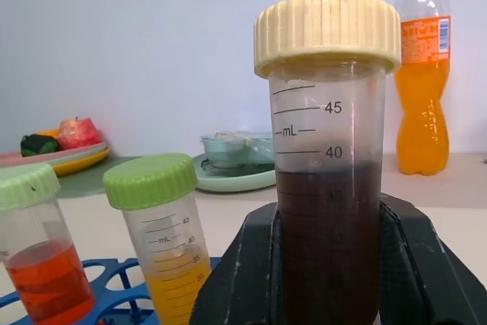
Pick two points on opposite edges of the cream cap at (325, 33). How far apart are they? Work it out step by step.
Physical size ≈ 3.1 cm
Endpoints: (254, 37), (400, 30)
Size in the image = √((400 − 254)² + (37 − 30)²) = 146 px
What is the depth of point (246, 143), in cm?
44.6
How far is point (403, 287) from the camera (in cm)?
6.7
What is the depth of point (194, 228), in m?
0.14
